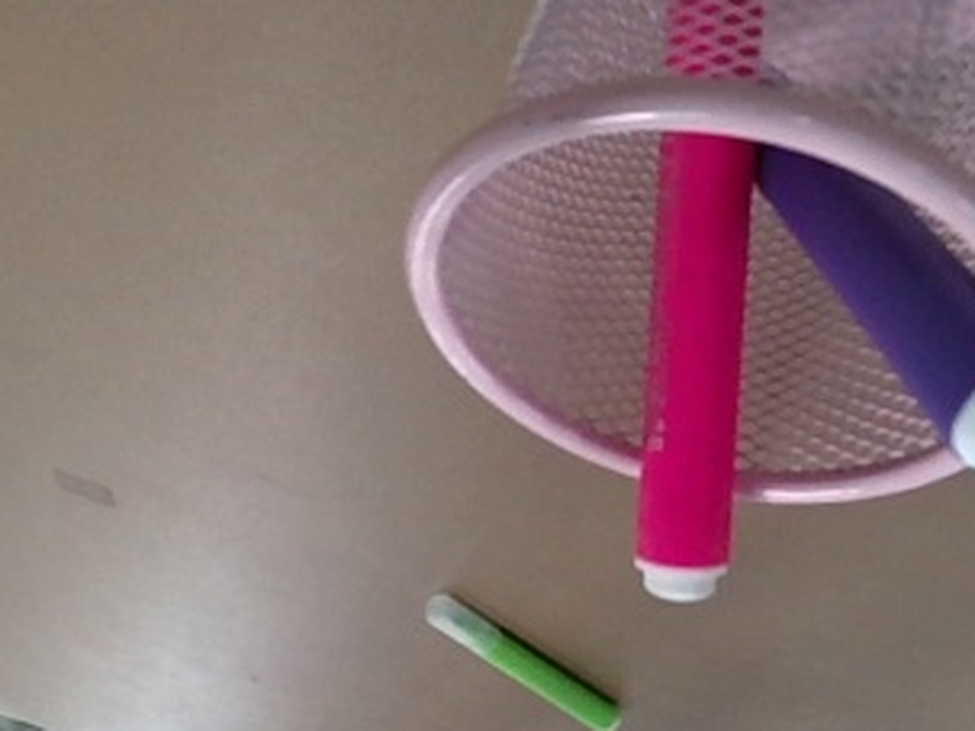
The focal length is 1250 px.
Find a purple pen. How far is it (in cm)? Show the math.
Pixel: (905, 297)
Edges: (869, 338), (967, 265)
Apparent size = √((967 − 869)² + (338 − 265)²) = 122 px
Actual size ≈ 1.4 cm
Distance = focal length × actual size / apparent size = 1250 × 1.4 / 122 = 14.3 cm
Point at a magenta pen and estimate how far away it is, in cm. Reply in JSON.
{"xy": [699, 265], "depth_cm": 16.4}
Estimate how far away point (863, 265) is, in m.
0.151
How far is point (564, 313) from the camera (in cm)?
20.4
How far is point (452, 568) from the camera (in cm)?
53.3
